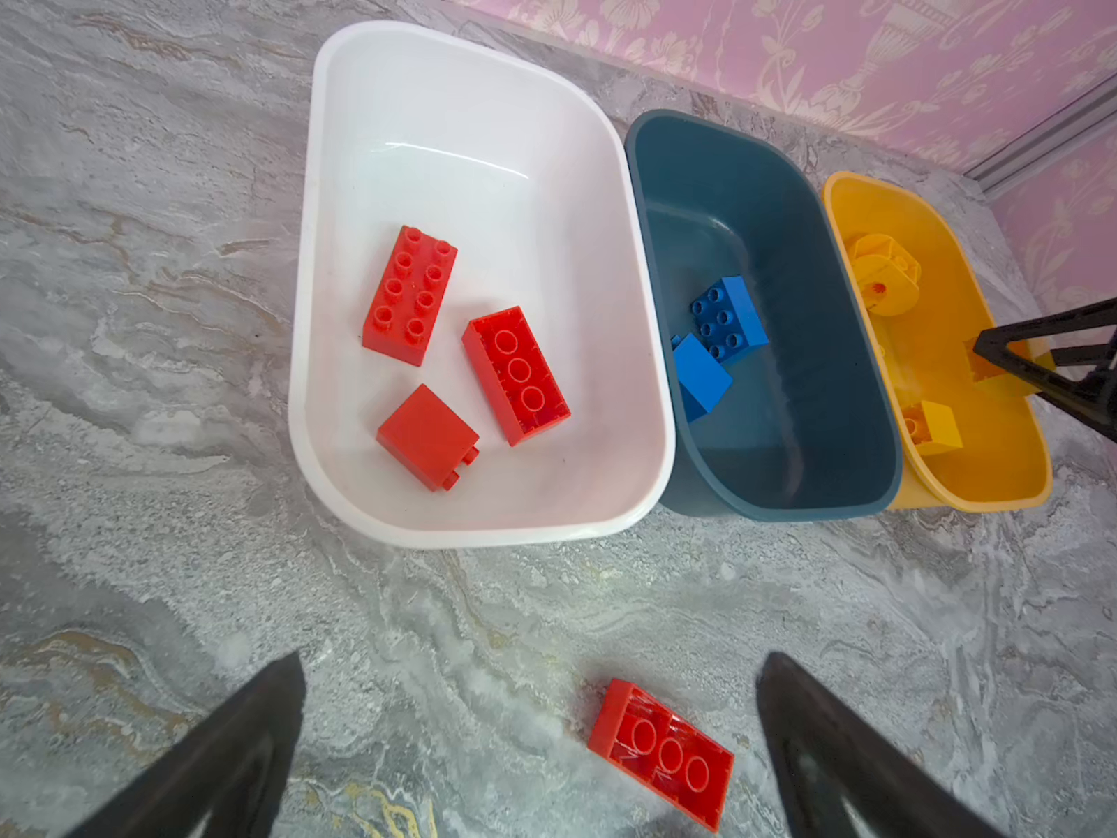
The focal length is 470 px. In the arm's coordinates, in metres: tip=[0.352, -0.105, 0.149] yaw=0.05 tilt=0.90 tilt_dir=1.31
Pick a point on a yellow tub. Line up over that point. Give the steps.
Yellow tub: pixel (994, 475)
Where the gripper would land: (414, 644)
Error right in the picture ≈ 0.419 m
Error up in the picture ≈ 0.100 m
Picture right, in the arm's axes = (cos(yaw), sin(yaw)) = (cos(0.05), sin(0.05)) = (0.999, 0.050)
Picture up, in the arm's axes = (-sin(yaw), cos(yaw)) = (-0.050, 0.999)
Move = error right × picture right + error up × picture up = 0.419 × (0.999, 0.050) + 0.100 × (-0.050, 0.999) = (0.414, 0.121) m
Target = tip + move = (0.352, -0.105) + (0.414, 0.121) = (0.766, 0.016) m
Length of the move = √(0.414² + 0.121²) = 0.431 m
Lined up to begin with (within 0.02 m)? 0.431 ≥ 0.02, so no
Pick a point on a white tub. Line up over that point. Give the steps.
White tub: pixel (459, 144)
Where the gripper would land: (414, 644)
Error right in the picture ≈ 0.002 m
Error up in the picture ≈ 0.266 m
Picture right, in the arm's axes = (cos(yaw), sin(yaw)) = (cos(0.05), sin(0.05)) = (0.999, 0.050)
Picture up, in the arm's axes = (-sin(yaw), cos(yaw)) = (-0.050, 0.999)
Move = error right × picture right + error up × picture up = 0.002 × (0.999, 0.050) + 0.266 × (-0.050, 0.999) = (-0.011, 0.266) m
Target = tip + move = (0.352, -0.105) + (-0.011, 0.266) = (0.341, 0.161) m
Length of the move = √((-0.011)² + 0.266²) = 0.266 m
Lined up to begin with (within 0.02 m)? 0.266 ≥ 0.02, so no
